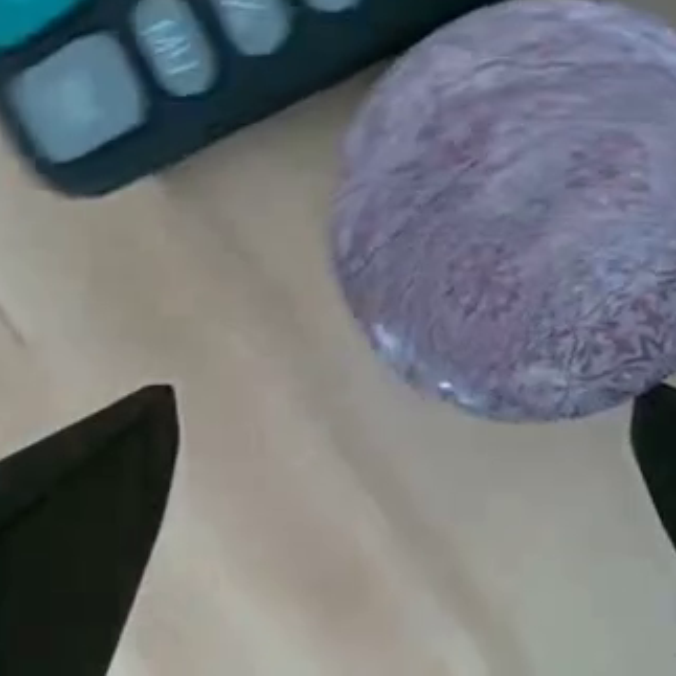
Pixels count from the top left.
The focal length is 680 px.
Compared with the right side of the image, does the left side show more or less of the purple roll at <547, 206>?
a) less
b) more
-> a
If this photo were flipped left-to-right, would the purple roll at <547, 206> be to the right or left of the calculator at <208, 17>?
a) right
b) left
-> b
To centre the calculator at <208, 17> by trimming the frame, which side should I trim, right or left?
a) right
b) left
-> a
